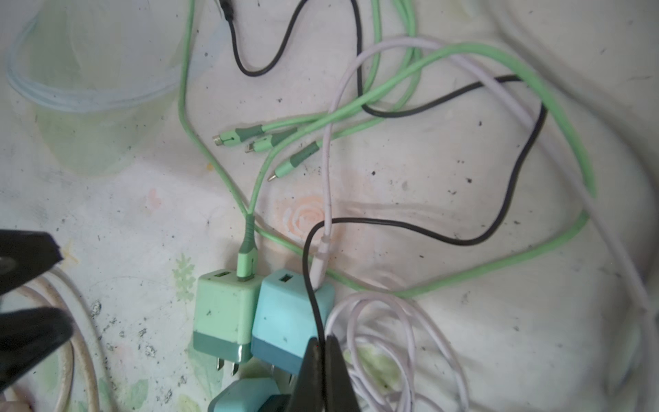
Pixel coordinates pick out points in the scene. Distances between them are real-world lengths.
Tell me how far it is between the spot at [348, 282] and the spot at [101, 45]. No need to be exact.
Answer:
About 11 inches.
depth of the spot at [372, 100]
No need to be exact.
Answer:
About 5 inches.
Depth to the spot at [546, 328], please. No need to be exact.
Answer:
About 5 inches.
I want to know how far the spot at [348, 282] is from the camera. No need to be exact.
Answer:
About 6 inches.
